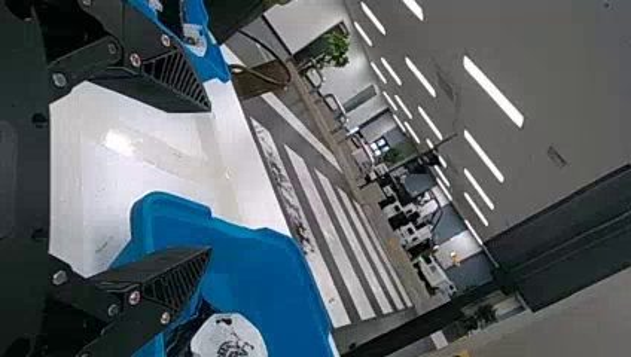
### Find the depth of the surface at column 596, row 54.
The depth is 242.3 cm.

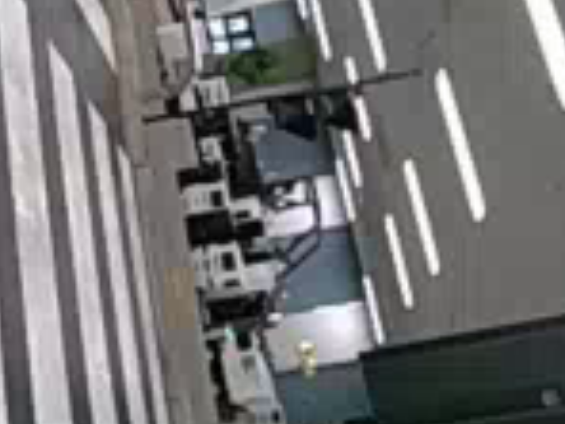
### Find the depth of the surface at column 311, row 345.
The depth is 935.2 cm.

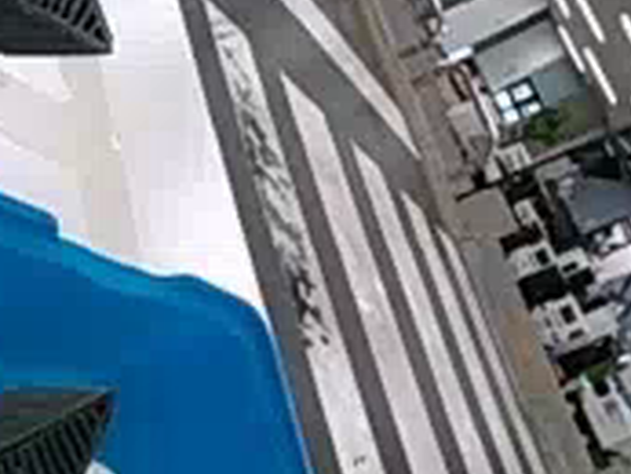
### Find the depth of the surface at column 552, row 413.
The depth is 701.7 cm.

